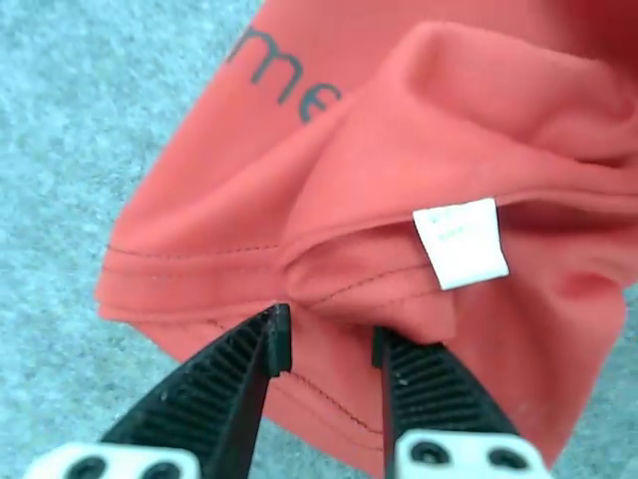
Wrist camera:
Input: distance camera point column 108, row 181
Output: 137mm
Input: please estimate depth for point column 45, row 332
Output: 150mm
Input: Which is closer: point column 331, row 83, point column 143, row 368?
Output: point column 331, row 83
